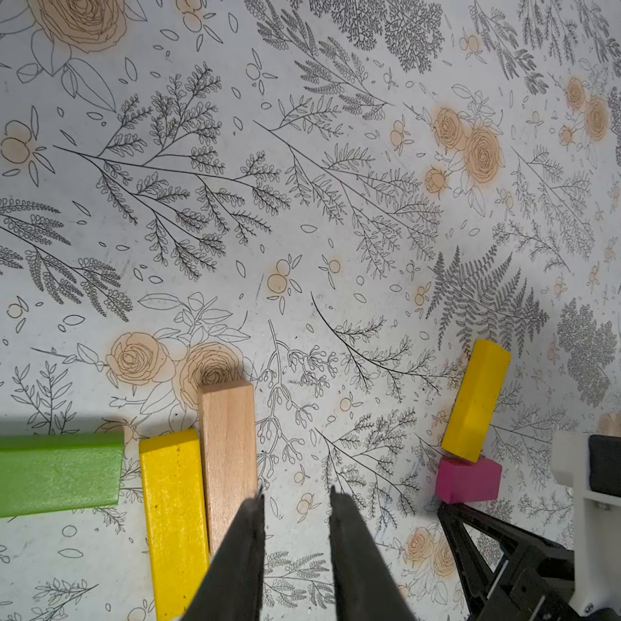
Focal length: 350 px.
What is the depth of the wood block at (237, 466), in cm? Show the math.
Real span ≈ 3.1 cm
Opposite edges: (203, 468), (257, 465)
Span in the image = √((257 − 203)² + (468 − 465)²) = 54 px
Distance = focal length × real span ÷ span in the image = 350 × 3.1 ÷ 54 = 20.1 cm
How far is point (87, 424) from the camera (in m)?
0.18
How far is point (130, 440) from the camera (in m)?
0.19
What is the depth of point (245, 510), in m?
0.09
